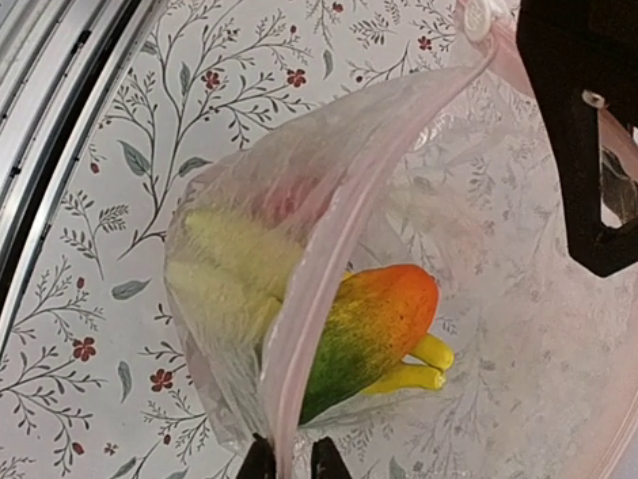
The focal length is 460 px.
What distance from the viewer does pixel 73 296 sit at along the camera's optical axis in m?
0.305

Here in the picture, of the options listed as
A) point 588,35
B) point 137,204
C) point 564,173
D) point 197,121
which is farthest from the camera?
point 197,121

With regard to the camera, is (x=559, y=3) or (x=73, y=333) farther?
(x=73, y=333)

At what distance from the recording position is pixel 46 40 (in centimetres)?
30.7

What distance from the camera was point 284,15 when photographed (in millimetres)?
395

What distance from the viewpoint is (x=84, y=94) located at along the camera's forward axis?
0.320 metres

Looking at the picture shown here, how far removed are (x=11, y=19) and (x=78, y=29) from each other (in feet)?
0.204

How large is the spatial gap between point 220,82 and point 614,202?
321mm

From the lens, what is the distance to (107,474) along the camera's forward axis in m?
0.299

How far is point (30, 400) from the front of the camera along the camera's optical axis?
283 millimetres

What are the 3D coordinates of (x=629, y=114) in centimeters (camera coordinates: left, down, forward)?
(-6.5, -2.5, 7.9)

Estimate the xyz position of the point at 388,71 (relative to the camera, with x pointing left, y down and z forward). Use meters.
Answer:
(-0.071, -0.166, 0.434)

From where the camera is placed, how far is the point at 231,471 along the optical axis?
0.338m

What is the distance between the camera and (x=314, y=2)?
40.9 centimetres

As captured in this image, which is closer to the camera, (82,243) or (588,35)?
(588,35)

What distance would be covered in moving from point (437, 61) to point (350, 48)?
10.7cm

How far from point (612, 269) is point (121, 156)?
1.067 feet

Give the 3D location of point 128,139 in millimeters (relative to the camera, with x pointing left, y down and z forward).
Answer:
(147, -77, 331)

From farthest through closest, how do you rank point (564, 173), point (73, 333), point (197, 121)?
point (197, 121) > point (73, 333) > point (564, 173)

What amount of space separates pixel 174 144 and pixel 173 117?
2.3cm

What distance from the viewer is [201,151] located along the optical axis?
13.92 inches

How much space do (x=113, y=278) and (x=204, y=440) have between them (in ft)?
0.472
